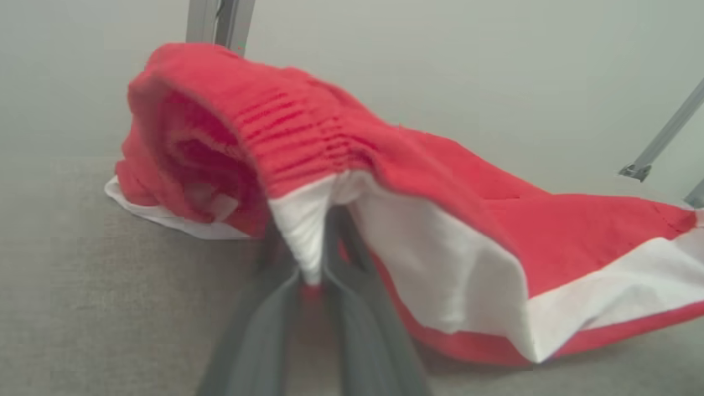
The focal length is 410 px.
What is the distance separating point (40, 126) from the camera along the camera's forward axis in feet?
1.49

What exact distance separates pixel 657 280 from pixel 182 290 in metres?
0.22

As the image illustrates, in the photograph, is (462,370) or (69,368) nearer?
(69,368)

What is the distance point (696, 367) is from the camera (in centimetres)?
25.0

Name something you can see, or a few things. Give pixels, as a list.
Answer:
- garment (436, 198)

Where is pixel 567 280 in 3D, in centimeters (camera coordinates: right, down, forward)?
(10.2, 3.9, 20.5)

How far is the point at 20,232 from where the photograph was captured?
17.8cm

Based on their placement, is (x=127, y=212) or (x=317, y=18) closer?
(x=127, y=212)

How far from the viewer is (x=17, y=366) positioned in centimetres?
13.2

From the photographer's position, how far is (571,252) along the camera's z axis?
8.44 inches

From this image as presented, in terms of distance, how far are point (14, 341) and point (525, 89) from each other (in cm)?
77.2

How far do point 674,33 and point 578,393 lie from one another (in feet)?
2.80

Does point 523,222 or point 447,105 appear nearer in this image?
point 523,222

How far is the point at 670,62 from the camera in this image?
83.0 cm

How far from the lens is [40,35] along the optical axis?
0.40 metres

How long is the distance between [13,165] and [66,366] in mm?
145

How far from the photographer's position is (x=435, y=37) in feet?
1.95

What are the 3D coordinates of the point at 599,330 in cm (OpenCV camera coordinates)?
(11.2, 6.0, 19.6)
